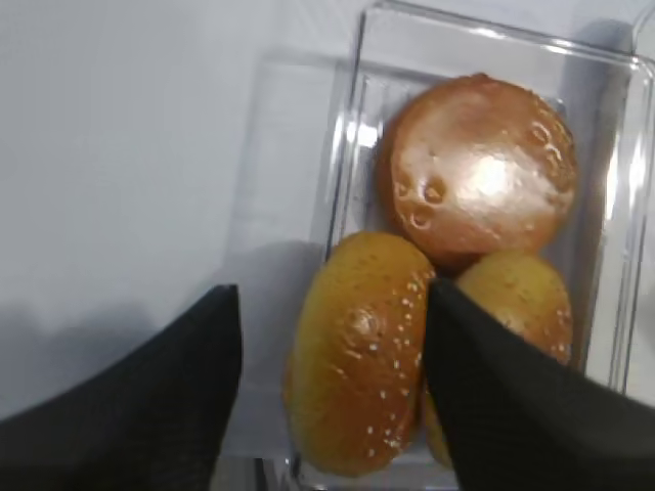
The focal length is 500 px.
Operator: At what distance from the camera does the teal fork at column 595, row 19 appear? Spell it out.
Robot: Teal fork not visible
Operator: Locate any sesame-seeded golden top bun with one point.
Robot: column 359, row 363
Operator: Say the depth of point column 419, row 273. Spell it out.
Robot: Seven inches
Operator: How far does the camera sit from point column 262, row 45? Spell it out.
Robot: Nine inches
